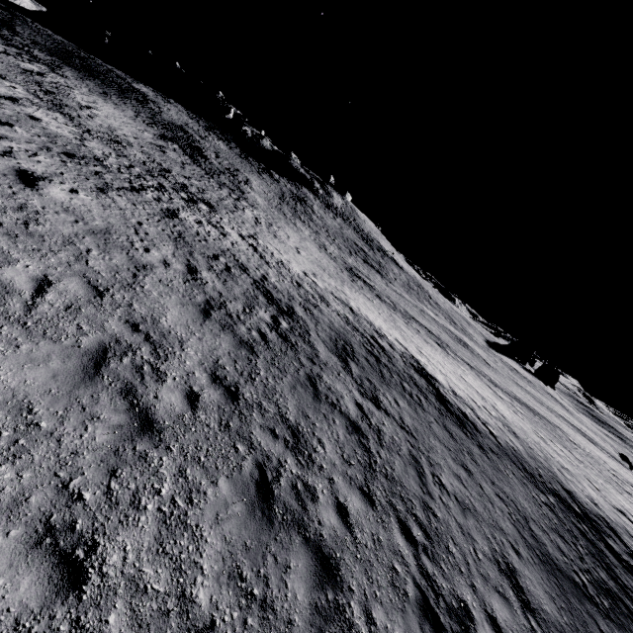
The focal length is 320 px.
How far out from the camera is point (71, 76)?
35312mm

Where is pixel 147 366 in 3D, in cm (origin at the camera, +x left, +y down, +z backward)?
(364, 108, -684)

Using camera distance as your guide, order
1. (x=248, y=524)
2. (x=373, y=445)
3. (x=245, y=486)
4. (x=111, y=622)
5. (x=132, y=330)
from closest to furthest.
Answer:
(x=111, y=622) < (x=248, y=524) < (x=245, y=486) < (x=132, y=330) < (x=373, y=445)

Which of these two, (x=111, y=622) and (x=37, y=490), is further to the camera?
(x=37, y=490)

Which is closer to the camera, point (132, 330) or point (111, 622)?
point (111, 622)

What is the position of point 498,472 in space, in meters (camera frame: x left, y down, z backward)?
(-7.42, 6.33, -12.87)

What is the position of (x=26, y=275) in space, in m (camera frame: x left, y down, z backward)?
(6.25, -0.88, -6.81)

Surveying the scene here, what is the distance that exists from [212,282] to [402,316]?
26006mm

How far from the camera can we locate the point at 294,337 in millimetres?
12086

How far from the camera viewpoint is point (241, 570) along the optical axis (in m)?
4.93

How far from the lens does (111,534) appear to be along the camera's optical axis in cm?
432

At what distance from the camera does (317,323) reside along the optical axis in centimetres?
1479

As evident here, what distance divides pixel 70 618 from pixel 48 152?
16019 millimetres

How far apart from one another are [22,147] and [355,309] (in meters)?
18.3

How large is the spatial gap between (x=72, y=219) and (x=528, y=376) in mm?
78608

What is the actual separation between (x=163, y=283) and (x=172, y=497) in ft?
21.4

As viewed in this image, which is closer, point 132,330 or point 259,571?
point 259,571

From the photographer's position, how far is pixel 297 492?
6594 millimetres

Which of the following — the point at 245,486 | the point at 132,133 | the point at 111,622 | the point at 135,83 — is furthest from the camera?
the point at 135,83

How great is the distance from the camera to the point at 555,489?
1469 cm

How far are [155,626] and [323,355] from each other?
9.04 m

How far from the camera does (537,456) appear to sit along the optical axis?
17234 mm

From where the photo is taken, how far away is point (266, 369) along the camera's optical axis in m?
9.30
